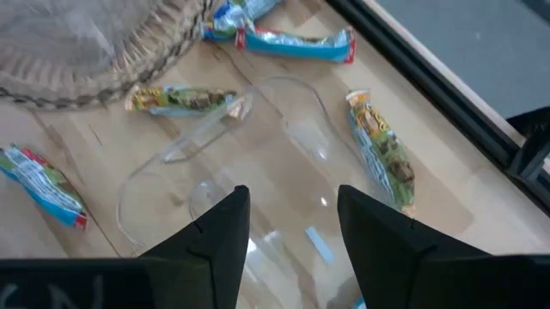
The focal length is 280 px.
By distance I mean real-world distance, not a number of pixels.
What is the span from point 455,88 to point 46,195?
0.43 meters

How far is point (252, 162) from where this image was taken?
0.992ft

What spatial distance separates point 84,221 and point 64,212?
0.82 inches

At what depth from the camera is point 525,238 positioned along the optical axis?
0.27m

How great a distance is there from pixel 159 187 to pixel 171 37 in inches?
6.90

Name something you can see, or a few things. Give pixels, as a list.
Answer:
- clear container (224,163)

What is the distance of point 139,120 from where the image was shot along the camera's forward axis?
319mm

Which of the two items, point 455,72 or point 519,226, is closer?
point 519,226

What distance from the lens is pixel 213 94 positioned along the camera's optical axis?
0.29m

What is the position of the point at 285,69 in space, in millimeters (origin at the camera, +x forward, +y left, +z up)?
(317, -14, 93)

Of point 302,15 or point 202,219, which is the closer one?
point 202,219

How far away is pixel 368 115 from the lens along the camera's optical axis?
0.28 metres

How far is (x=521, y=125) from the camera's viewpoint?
282 millimetres

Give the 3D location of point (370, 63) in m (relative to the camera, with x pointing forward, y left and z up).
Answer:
(0.311, -0.108, 0.098)

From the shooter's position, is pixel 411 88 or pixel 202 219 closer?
pixel 202 219

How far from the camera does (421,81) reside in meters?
0.29

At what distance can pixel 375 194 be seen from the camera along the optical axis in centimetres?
28.8
